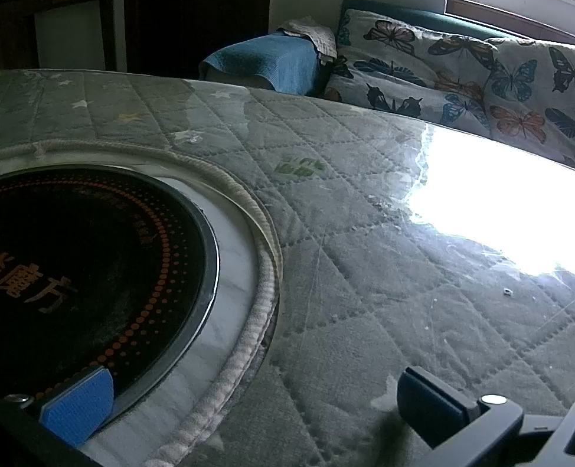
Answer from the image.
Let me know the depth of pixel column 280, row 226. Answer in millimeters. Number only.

243

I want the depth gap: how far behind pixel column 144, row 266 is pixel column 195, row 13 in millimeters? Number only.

1958

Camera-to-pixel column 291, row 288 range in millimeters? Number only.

202

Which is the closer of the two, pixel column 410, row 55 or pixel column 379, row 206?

pixel column 379, row 206

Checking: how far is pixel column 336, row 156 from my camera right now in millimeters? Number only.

325

